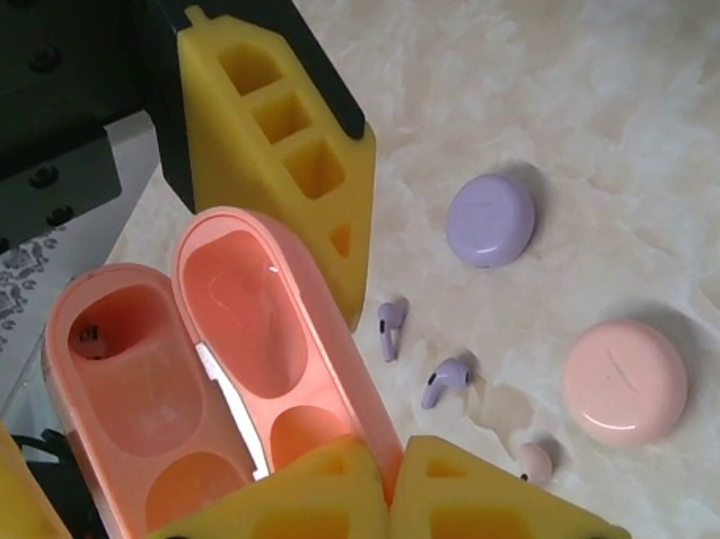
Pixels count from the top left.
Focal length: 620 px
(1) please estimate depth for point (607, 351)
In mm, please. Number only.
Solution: 243
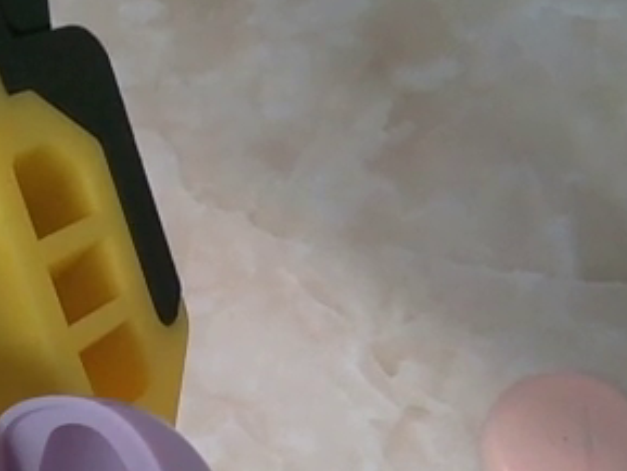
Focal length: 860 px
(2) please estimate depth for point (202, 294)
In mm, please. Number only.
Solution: 324
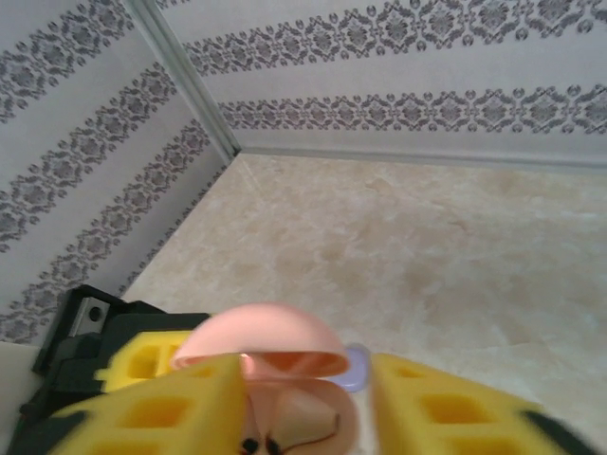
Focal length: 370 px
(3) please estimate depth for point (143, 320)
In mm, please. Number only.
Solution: 125
